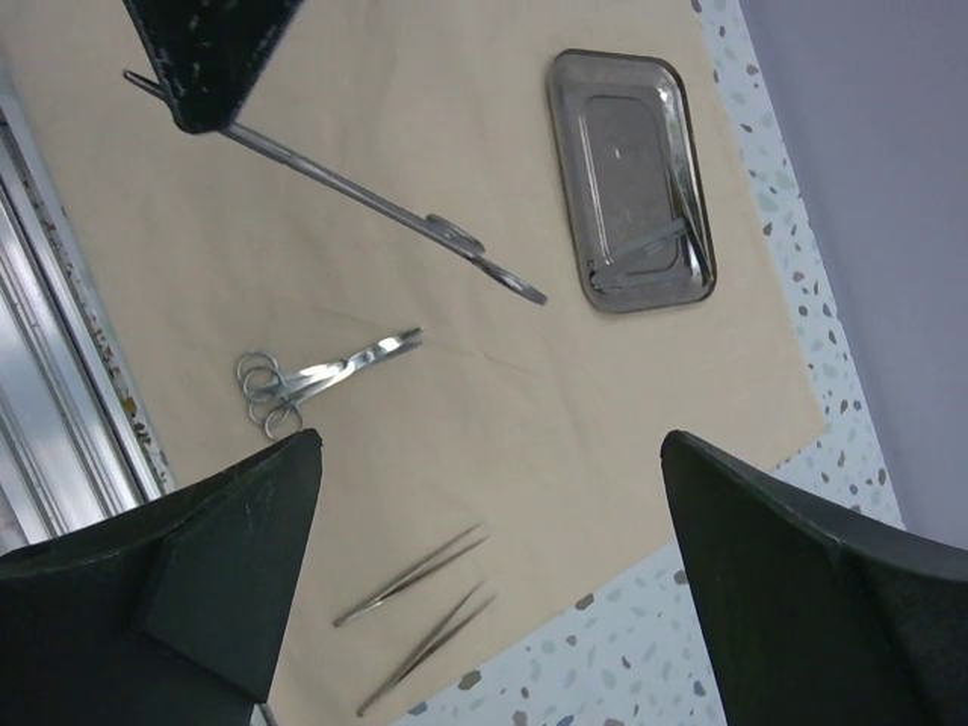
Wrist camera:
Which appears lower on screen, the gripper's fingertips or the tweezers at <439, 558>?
the tweezers at <439, 558>

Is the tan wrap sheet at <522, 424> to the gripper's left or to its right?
right

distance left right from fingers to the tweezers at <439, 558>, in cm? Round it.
left 4

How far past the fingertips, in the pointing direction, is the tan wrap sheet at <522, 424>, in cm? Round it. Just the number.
20

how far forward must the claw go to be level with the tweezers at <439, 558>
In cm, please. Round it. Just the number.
10

